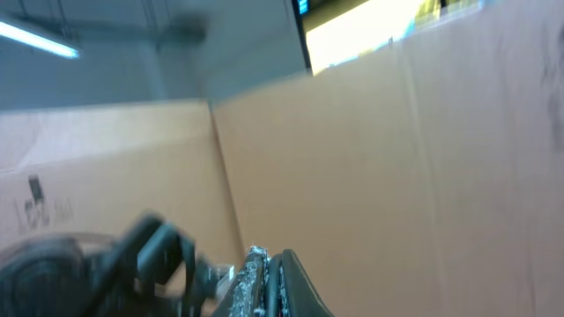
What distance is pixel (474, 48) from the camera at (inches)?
18.2 inches
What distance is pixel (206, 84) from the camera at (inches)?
116.3 inches
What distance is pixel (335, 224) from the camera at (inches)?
29.1 inches
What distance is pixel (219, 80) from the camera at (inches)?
110.2 inches
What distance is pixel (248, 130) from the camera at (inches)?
35.6 inches
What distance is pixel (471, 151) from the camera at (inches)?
19.5 inches
